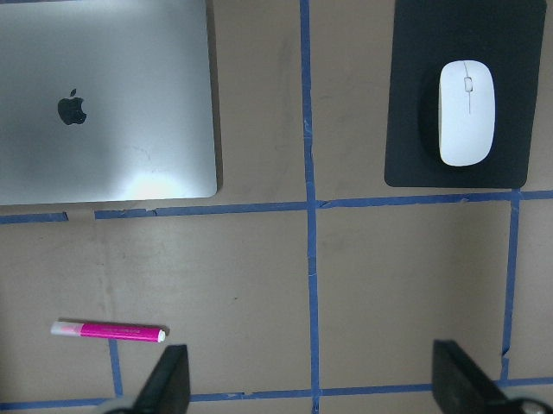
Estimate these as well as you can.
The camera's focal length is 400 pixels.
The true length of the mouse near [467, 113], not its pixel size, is 0.11 metres.
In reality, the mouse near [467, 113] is 0.06 metres wide.
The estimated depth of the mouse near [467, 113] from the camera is 0.42 metres.
